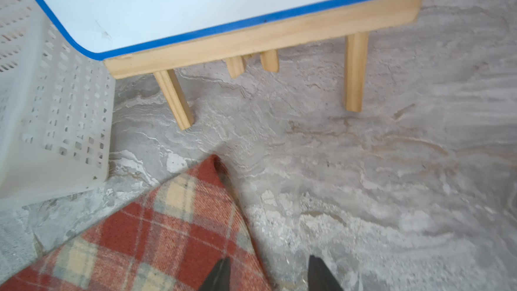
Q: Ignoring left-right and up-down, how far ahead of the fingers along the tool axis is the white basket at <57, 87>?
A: Approximately 11.2 cm.
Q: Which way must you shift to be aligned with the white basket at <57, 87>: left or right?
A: Left, as far as I can tell.
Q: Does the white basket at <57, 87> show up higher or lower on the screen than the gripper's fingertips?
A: The white basket at <57, 87> is higher in the frame.
